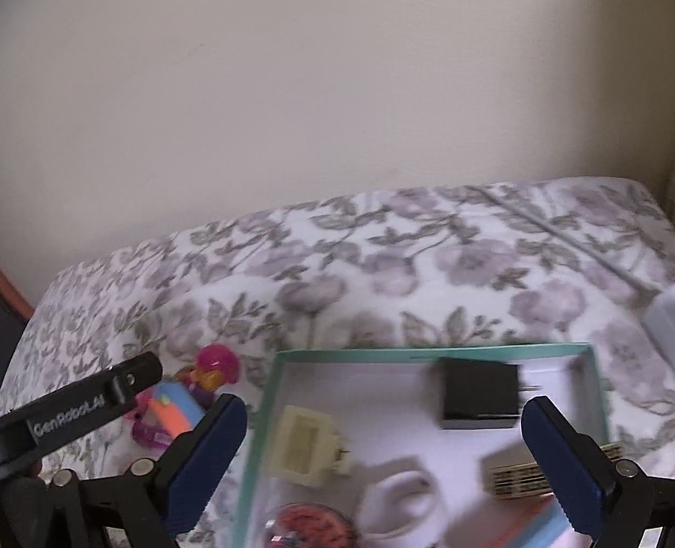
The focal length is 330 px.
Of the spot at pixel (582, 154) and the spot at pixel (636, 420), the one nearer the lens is the spot at pixel (636, 420).
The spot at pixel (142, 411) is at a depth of 28.5 centimetres.
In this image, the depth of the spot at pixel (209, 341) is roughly 32.2 centimetres.
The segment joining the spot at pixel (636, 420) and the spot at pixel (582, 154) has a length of 33.0 centimetres.
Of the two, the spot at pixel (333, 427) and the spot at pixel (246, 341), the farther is the spot at pixel (246, 341).
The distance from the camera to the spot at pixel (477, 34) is 26.7 centimetres.
